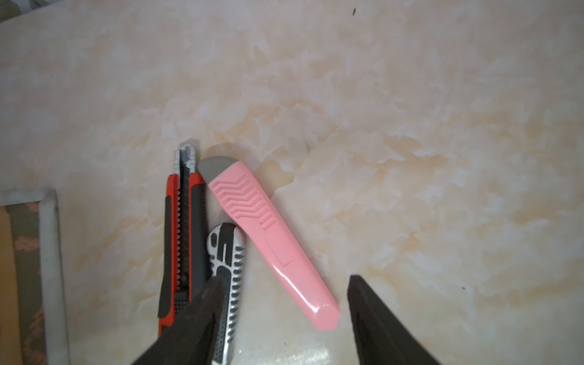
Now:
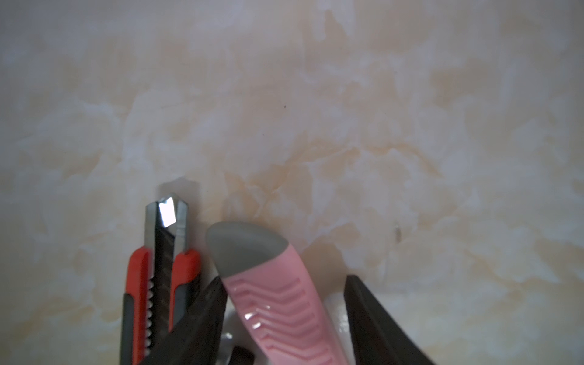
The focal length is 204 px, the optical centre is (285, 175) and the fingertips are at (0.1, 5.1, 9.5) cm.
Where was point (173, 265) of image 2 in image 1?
[189, 181]
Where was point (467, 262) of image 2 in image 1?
[349, 156]
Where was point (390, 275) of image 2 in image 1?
[308, 171]
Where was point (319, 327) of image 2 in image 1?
[261, 199]
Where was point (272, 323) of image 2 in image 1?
[236, 201]
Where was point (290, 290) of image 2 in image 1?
[242, 181]
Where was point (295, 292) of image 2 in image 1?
[245, 182]
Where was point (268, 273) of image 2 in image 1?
[228, 174]
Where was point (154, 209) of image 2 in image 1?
[178, 152]
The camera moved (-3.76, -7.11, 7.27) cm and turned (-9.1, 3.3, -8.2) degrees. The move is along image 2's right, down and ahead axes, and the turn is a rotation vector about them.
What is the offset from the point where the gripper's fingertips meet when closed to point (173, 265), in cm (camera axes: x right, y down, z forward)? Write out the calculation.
Same point in image 1: (189, 181)
Lens distortion: small
Without the rotation = (189, 181) rotated by (9.1, -3.3, 8.2) degrees = (175, 133)
Disparity in y = 133 - 265 = -132 px
Pixels from centre = 133 - 175 = -42 px
Depth = (focal length · move down - pixels from centre · move ahead) / disparity = (204 · (-7.11) - (-42) · 7.27) / (-132) = (-1450.44 - (-305.34)) / (-132) = -1145.1 / (-132) = 8.7 cm
Right of the camera ≈ -4.7 cm
Down from the camera ≈ 3.6 cm
From the fingertips = (right, down, depth) - fingertips = (-4.7, 3.6, 8.7) - (0.1, 5.1, 9.5) = (-4.8, -1.5, -0.8) cm
Is that point where the fingertips would close? maybe
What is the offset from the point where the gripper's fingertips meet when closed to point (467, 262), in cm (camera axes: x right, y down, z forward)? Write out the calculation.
Same point in image 1: (349, 156)
Lens distortion: small
Without the rotation = (349, 156) rotated by (9.1, -3.3, 8.2) degrees = (342, 132)
Disparity in y = 132 - 262 = -130 px
Pixels from centre = 132 - 175 = -43 px
Depth = (focal length · move down - pixels from centre · move ahead) / disparity = (204 · (-7.11) - (-43) · 7.27) / (-130) = (-1450.44 - (-312.61)) / (-130) = -1137.83 / (-130) = 8.8 cm
Right of the camera ≈ 7.9 cm
Down from the camera ≈ 3.5 cm
From the fingertips = (right, down, depth) - fingertips = (7.9, 3.5, 8.8) - (0.1, 5.1, 9.5) = (7.8, -1.6, -0.7) cm
Is that point where the fingertips would close? no
